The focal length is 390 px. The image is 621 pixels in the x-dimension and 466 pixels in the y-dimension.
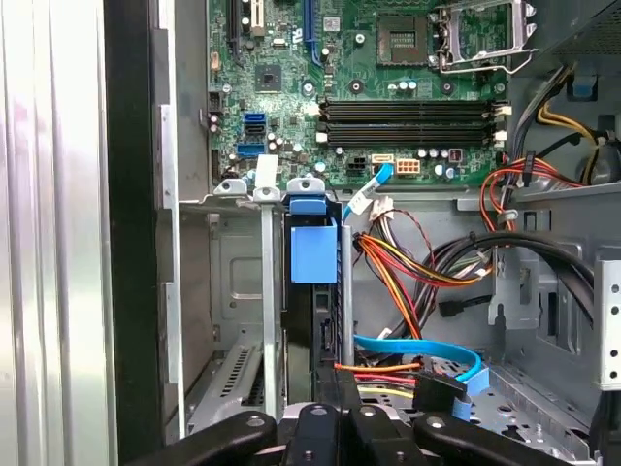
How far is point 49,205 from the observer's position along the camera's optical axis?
1.088 ft

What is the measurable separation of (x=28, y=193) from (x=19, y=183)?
0.036ft

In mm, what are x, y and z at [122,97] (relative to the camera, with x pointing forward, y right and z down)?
(157, -78, -58)

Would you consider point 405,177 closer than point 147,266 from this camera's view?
No

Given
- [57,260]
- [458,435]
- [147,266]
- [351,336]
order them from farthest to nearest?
1. [57,260]
2. [351,336]
3. [147,266]
4. [458,435]

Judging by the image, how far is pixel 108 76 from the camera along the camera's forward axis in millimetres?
156

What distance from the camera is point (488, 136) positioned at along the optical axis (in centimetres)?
30.7

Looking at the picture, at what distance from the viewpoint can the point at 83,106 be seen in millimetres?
328

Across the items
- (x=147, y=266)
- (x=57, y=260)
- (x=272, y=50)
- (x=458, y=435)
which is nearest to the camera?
(x=458, y=435)

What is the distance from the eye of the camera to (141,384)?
0.162 m

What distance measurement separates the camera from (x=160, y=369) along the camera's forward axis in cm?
16.3

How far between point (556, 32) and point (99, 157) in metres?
0.369

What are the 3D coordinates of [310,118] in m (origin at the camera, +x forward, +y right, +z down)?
(0.313, 0.000, -0.097)

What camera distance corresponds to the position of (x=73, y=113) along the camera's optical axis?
0.328 meters

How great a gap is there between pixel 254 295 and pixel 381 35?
242 millimetres

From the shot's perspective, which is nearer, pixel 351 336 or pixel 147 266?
pixel 147 266

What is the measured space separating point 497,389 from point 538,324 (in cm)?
5.7

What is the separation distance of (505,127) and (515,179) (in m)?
0.041

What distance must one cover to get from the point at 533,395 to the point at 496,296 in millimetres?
71

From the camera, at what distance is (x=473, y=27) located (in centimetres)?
31.3

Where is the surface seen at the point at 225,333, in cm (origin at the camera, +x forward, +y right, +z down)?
(33.2, -7.4, 8.3)

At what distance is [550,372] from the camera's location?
0.267 metres

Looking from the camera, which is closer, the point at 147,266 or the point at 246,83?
the point at 147,266
